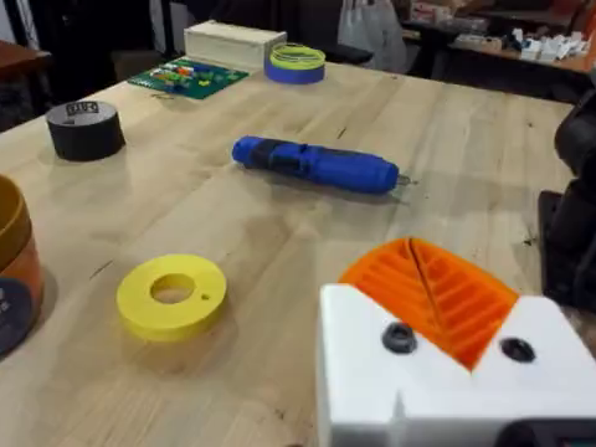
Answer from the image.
A string stretched from pixel (145, 224) to pixel (407, 85) would measure 62.2 centimeters.
A string stretched from pixel (535, 147) to pixel (556, 180) would measure 10.3 centimeters.
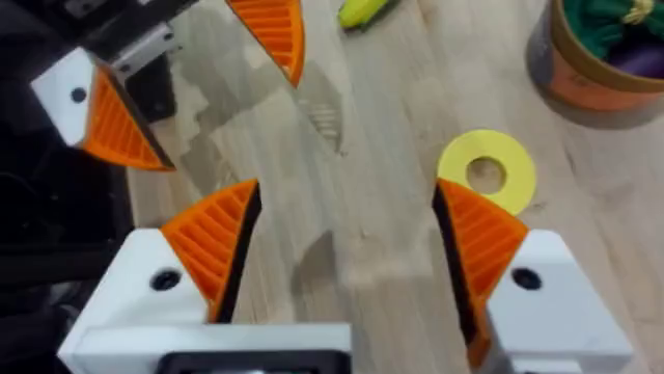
A string stretched from pixel (270, 68) to pixel (593, 213) would measure 36.1 centimeters.
A string stretched from pixel (31, 343) to pixel (267, 143) would measure 90.1 centimeters.
